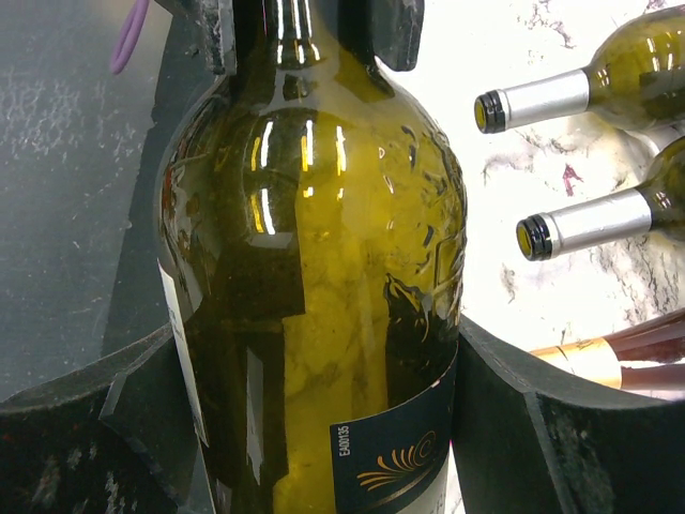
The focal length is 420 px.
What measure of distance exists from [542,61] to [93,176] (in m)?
0.407

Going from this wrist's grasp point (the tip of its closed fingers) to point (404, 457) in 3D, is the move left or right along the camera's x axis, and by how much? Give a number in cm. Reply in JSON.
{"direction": "right", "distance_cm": 1.9}

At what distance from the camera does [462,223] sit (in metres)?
0.093

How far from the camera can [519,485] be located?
0.075 m

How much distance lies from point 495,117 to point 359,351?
24.9cm

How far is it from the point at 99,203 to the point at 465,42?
1.162 ft

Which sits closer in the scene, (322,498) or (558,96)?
(322,498)

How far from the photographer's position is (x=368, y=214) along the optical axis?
2.94 inches

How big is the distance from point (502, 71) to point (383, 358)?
349mm

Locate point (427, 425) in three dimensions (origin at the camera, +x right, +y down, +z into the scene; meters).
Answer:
(0.018, 0.037, 0.094)

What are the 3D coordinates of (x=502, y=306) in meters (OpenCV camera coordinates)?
(0.108, 0.032, 0.288)

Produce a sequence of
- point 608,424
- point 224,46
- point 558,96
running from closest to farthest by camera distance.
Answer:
point 608,424 < point 224,46 < point 558,96

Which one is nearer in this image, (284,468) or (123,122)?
(284,468)

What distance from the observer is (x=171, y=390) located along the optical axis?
0.101 m

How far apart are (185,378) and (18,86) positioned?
50.0cm

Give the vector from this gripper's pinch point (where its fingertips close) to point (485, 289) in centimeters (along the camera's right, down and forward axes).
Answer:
(10.4, 0.1, 14.4)

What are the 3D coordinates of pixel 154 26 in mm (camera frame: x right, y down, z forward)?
(-200, -245, 434)

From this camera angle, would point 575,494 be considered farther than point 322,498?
No

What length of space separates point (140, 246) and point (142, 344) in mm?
266

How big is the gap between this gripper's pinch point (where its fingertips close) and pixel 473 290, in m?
0.174

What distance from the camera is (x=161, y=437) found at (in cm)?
9.5

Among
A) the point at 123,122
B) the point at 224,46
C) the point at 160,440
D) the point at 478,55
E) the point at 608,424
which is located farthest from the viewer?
the point at 123,122

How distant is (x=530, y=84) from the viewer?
0.281 metres

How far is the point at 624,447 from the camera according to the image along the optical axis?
0.049 meters

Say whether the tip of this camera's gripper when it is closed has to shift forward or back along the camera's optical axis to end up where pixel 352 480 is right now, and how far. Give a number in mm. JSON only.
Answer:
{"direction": "back", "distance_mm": 60}

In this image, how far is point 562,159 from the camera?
0.319 m

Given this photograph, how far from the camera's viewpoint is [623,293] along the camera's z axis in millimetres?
279
